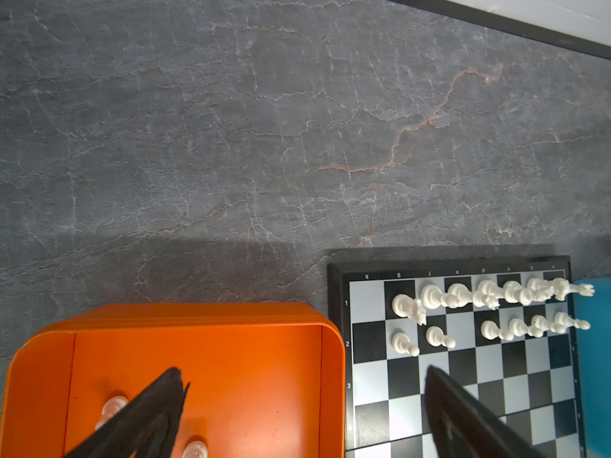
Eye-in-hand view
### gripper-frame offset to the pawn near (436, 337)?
4.6 in to the right, then 3.5 in down, then 3.9 in forward

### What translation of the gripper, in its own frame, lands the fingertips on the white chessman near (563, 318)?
10.6 in to the right, then 4.2 in down, then 5.3 in forward

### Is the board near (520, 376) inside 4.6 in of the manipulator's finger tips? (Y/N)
N

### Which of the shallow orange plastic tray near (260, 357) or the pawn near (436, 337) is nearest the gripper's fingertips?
shallow orange plastic tray

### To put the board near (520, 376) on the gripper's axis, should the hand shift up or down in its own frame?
down

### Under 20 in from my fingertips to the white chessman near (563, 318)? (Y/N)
Y

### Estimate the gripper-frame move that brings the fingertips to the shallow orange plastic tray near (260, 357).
1.4 in to the left, then 3.6 in down, then 3.3 in forward

